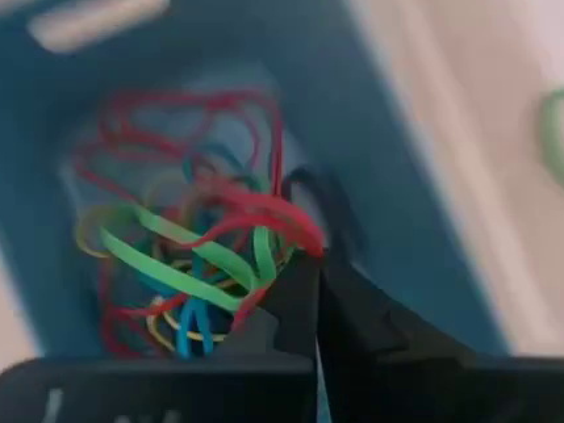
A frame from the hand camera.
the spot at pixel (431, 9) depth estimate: 8.6 inches
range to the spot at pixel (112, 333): 7.2 inches
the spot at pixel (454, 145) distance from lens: 8.5 inches
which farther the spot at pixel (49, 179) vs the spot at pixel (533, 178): The spot at pixel (533, 178)
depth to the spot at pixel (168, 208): 7.6 inches
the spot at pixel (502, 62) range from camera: 8.7 inches
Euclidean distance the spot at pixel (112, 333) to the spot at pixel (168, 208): 2.3 inches
